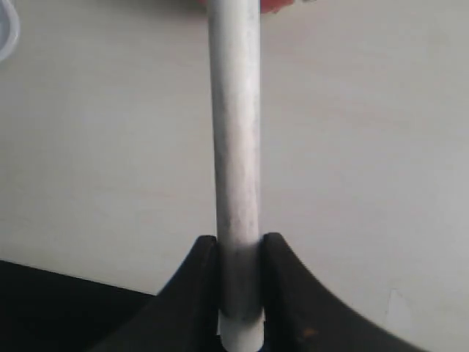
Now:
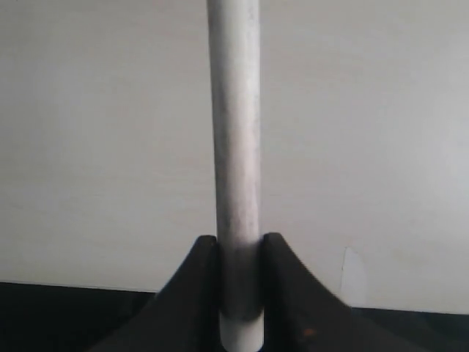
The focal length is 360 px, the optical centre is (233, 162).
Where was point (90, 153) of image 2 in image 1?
[164, 172]
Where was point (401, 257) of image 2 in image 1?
[447, 304]
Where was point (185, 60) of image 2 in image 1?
hidden
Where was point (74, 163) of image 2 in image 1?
[150, 179]
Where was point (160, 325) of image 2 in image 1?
on the gripper
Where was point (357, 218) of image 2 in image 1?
[402, 258]
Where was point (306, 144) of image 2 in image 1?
[354, 182]
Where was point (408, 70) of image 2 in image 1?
[456, 122]
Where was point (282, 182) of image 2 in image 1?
[329, 215]
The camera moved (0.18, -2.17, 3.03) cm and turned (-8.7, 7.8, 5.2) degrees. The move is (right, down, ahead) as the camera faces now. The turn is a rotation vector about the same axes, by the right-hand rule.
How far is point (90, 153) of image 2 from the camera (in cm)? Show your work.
Same point in image 1: (164, 172)
Lens distortion: small
Corrected for the turn = (164, 172) rotated by (8.7, -7.8, -5.2) degrees = (110, 125)
Parallax in y = 125 - 153 = -28 px
Pixels from centre = 125 - 162 = -37 px
Depth = (focal length * move down - pixels from centre * move ahead) / parallax = (360 * (-2.17) - (-37) * 3.03) / (-28) = (-781.2 - (-112.11)) / (-28) = -669.09 / (-28) = 23.9 cm
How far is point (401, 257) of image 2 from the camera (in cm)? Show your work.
Same point in image 1: (447, 304)
Lens distortion: small
Corrected for the turn = (447, 304) rotated by (8.7, -7.8, -5.2) degrees = (386, 221)
Parallax in y = 221 - 257 = -36 px
Pixels from centre = 221 - 162 = 59 px
Depth = (focal length * move down - pixels from centre * move ahead) / parallax = (360 * (-2.17) - 59 * 3.03) / (-36) = (-781.2 - 178.77) / (-36) = -959.97 / (-36) = 26.7 cm
